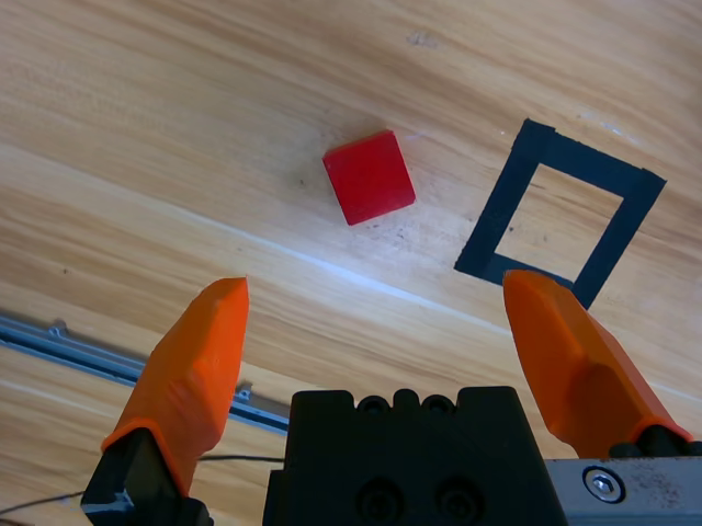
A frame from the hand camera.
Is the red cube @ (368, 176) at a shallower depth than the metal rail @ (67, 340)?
yes
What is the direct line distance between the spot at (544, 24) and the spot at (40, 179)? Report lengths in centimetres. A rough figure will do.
Looks like 32 cm.
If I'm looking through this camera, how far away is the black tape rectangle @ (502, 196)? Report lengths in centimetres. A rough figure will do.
27 cm or so.
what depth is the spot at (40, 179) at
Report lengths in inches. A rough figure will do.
About 11 in from the camera.
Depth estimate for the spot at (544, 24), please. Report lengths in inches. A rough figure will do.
Its depth is about 10 in.
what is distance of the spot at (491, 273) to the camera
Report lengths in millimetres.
Looks like 291 mm.
